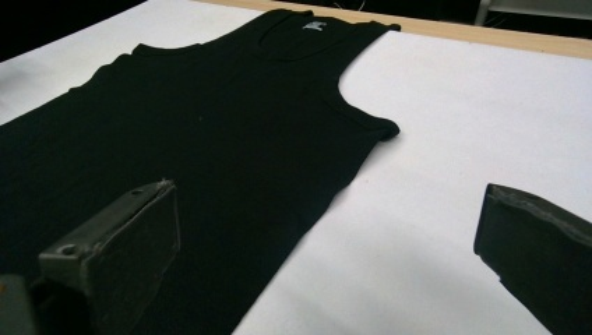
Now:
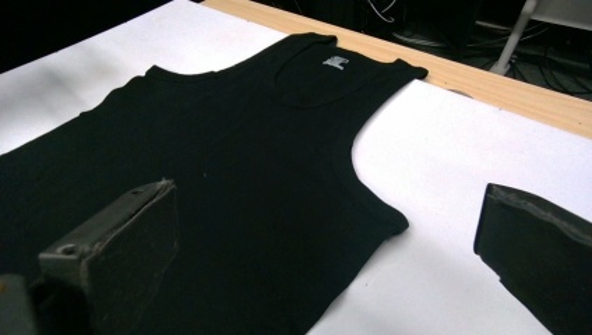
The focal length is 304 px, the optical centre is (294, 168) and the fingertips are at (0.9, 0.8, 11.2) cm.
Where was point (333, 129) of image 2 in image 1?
[318, 71]
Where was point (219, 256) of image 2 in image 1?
[222, 176]
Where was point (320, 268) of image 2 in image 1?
[321, 173]
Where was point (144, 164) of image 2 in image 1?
[138, 118]
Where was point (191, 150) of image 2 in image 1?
[185, 102]
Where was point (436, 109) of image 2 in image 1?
[412, 48]
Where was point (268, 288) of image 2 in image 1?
[273, 193]
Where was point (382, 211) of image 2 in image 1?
[373, 122]
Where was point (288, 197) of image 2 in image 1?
[282, 124]
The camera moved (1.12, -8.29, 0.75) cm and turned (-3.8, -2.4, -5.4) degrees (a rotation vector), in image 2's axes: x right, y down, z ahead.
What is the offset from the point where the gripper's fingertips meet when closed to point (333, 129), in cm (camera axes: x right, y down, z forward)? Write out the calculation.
Same point in image 1: (318, 71)
Lens distortion: small
Corrected for the turn = (318, 71) rotated by (3.8, 2.4, 5.4) degrees = (342, 51)
Disparity in y = 51 - 129 = -78 px
Pixels from centre = 51 - 168 = -117 px
Depth = (focal length · move down - pixels from centre · move ahead) / disparity = (304 · (-8.29) - (-117) · 0.75) / (-78) = (-2520.16 - (-87.75)) / (-78) = -2432.41 / (-78) = 31.2 cm
Right of the camera = (x - centre x) · depth / focal length = (333 - 294) · 31.2 / 304 = 4.0 cm
Down from the camera = (y - centre y) · depth / focal length = (129 - 168) · 31.2 / 304 = -4.0 cm
From the fingertips = (right, down, depth) - fingertips = (4.0, -4.0, 31.2) - (0.9, 0.8, 11.2) = (3.1, -4.8, 20.0) cm
Between the fingers? no
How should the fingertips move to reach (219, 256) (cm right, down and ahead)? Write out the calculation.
Same point in image 1: (222, 176)
Lens distortion: small
Corrected for the turn = (222, 176) rotated by (3.8, 2.4, 5.4) degrees = (236, 150)
Disparity in y = 150 - 256 = -106 px
Pixels from centre = 150 - 168 = -18 px
Depth = (focal length · move down - pixels from centre · move ahead) / disparity = (304 · (-8.29) - (-18) · 0.75) / (-106) = (-2520.16 - (-13.5)) / (-106) = -2506.66 / (-106) = 23.6 cm
Right of the camera = (x - centre x) · depth / focal length = (219 - 294) · 23.6 / 304 = -5.8 cm
Down from the camera = (y - centre y) · depth / focal length = (256 - 168) · 23.6 / 304 = 6.8 cm
From the fingertips = (right, down, depth) - fingertips = (-5.8, 6.8, 23.6) - (0.9, 0.8, 11.2) = (-6.7, 6.0, 12.4) cm
Between the fingers? no
